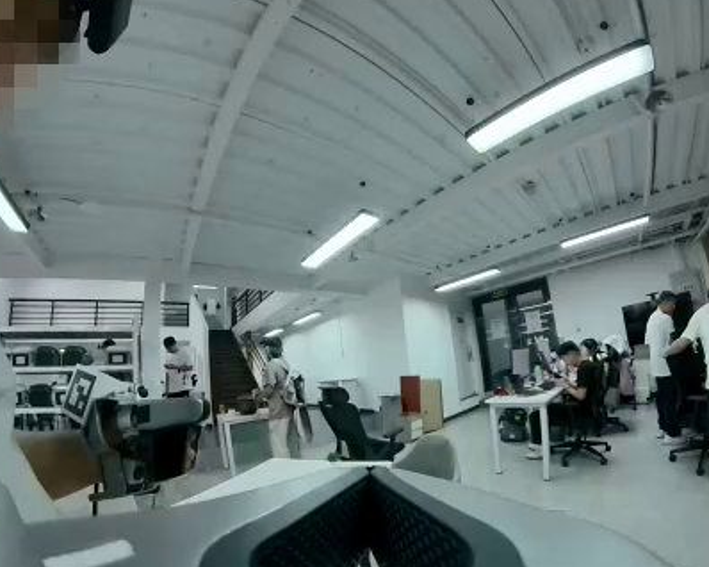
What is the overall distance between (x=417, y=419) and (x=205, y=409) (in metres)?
4.120

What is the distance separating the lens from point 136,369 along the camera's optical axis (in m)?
2.503

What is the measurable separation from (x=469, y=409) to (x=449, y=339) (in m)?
1.550

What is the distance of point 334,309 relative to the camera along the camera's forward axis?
6.093 m

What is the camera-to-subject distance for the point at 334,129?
193.2cm

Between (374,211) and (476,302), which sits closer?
(374,211)

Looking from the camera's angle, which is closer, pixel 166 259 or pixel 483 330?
pixel 166 259

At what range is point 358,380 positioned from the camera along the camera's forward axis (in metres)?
5.191

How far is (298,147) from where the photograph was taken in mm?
2058

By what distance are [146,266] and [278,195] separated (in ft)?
7.633

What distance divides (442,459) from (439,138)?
7.487 feet

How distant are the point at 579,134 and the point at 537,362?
2.589m

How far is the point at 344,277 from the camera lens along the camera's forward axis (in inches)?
192.88

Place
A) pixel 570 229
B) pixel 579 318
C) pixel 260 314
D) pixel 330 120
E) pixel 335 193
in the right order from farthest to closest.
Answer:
1. pixel 260 314
2. pixel 579 318
3. pixel 570 229
4. pixel 335 193
5. pixel 330 120

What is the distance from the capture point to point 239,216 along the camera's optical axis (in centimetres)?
282.7

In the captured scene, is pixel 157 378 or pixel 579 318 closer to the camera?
pixel 157 378

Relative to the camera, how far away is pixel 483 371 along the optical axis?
198.52 inches

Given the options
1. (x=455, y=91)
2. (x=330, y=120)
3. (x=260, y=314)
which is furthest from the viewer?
(x=260, y=314)

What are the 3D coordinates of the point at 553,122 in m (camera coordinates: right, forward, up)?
(1.536, 1.754, 1.363)

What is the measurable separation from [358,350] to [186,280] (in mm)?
3354

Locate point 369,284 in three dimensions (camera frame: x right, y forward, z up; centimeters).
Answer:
(29.5, 533.4, -1.0)

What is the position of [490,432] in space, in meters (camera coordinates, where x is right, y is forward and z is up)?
(2.011, 3.278, -2.129)

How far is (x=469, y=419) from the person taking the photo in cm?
419.5
